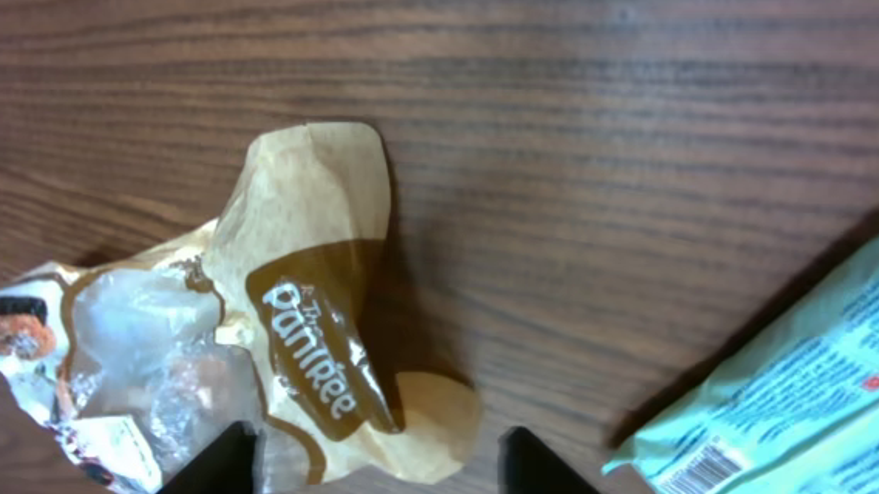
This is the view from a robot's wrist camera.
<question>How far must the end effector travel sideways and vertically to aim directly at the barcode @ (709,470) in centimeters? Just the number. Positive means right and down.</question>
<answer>(+10.8, +6.4)</answer>
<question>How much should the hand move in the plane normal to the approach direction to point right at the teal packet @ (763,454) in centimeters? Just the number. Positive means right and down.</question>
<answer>(+12.1, +5.3)</answer>
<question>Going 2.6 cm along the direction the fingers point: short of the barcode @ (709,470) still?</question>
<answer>yep</answer>
